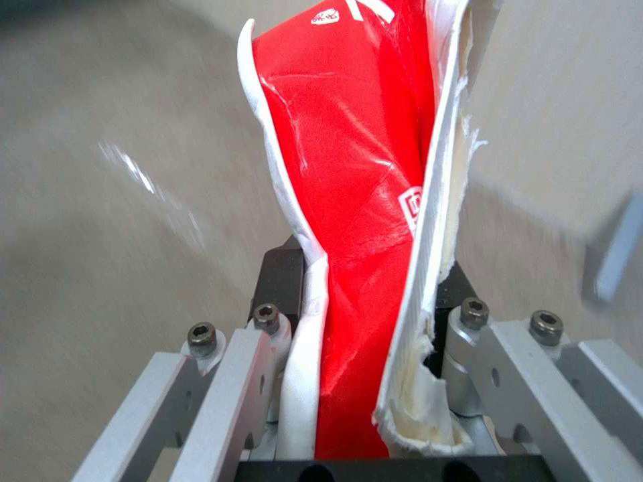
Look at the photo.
**farther from camera: the spot at (627,196) or the spot at (151,314)?**
The spot at (627,196)

**How far from the camera would you say the spot at (496,80) is in m? Roughly is fine.**
0.61 m

**What's the distance from my viewpoint to the spot at (546,152) in m? Roughly is fine.**
0.62 m

**Which is closer to the camera if you compare the spot at (17,195) and the spot at (32,416)?**
The spot at (32,416)

**Please tell me the depth of the spot at (68,222) as seen from the camera. Give it in m. Roughly is fine.**
0.52 m

**how far away is the spot at (151,314) from the spot at (17,195)
Give it in m. Roughly is fine.**
0.30 m

**Can you measure the spot at (32,416) to the spot at (68,222) in m? Roughly is fine.**
0.24 m

